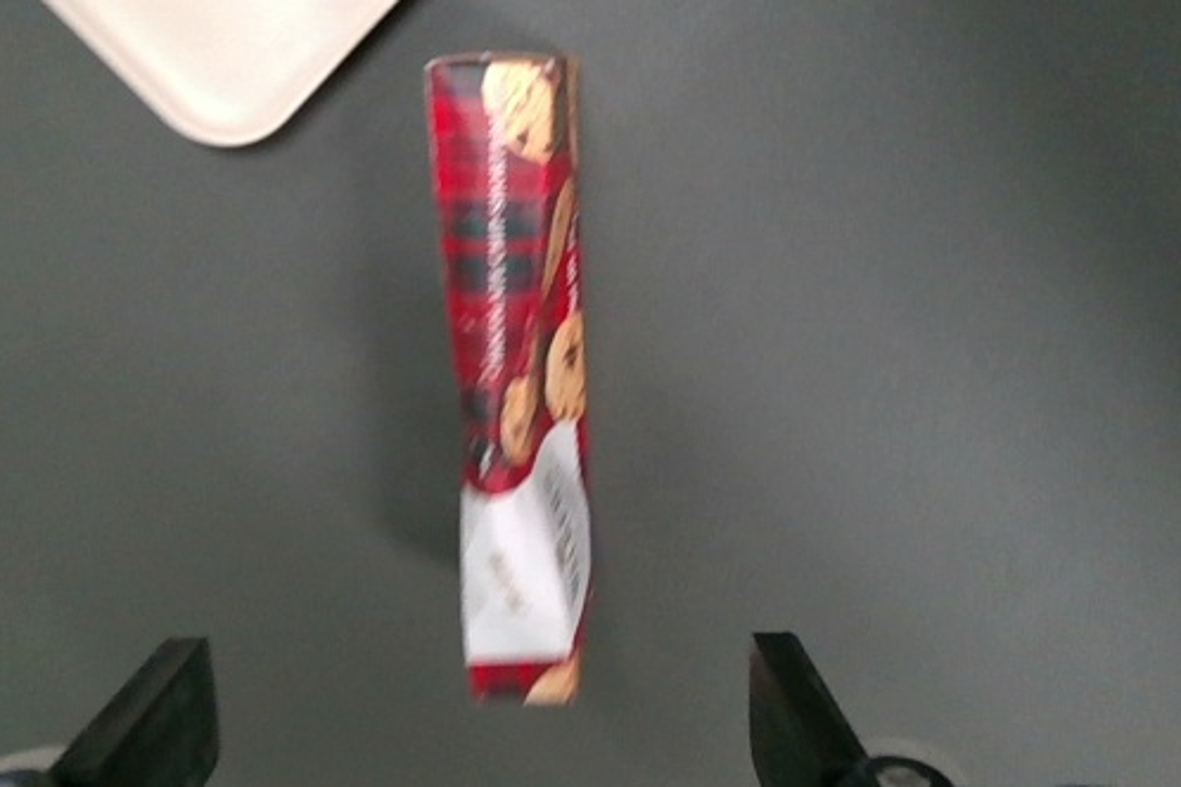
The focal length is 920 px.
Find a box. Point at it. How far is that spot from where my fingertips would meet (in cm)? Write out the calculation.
Where the fingertips would meet: pixel (474, 639), depth: about 16.3 cm
Box: pixel (515, 359), depth: about 31.0 cm
Forward = object depth - fingertip depth = 31.0 - 16.3 = 14.7 cm
Right of the fingertips: about 0.3 cm
Down from the fingertips: about -4.7 cm
Distance = sqrt(forward^2 + right^2 + down^2) = sqrt(14.7^2 + 0.3^2 + (-4.7)^2) = 15.4 cm
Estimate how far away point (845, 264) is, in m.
0.390
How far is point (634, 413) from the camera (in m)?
0.411
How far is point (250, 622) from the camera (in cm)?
44.6
